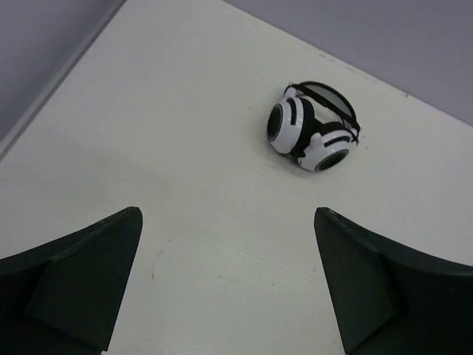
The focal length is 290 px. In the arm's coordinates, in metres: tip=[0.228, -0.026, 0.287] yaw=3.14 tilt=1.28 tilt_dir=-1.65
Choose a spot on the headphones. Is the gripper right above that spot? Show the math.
Headphones: at (298, 132)
Where the gripper would land: (183, 267)
Gap right in the image ≈ 0.159 m
Gap up in the image ≈ 0.199 m
Image right, in the arm's axes = (cos(yaw), sin(yaw)) = (cos(3.14), sin(3.14)) = (-1.000, 0.002)
Image up, in the arm's axes = (-sin(yaw), cos(yaw)) = (-0.002, -1.000)
Move = gap right * image right + gap up * image up = 0.159 * (-1.000, 0.002) + 0.199 * (-0.002, -1.000) = (-0.159, -0.199) m
New position = tip + move = (0.228, -0.026) + (-0.159, -0.199) = (0.069, -0.225) m
Length of the move = sqrt((-0.159)^2 + (-0.199)^2) = 0.255 m
Lined up (within 0.02 m)? 0.255 >= 0.02, so no
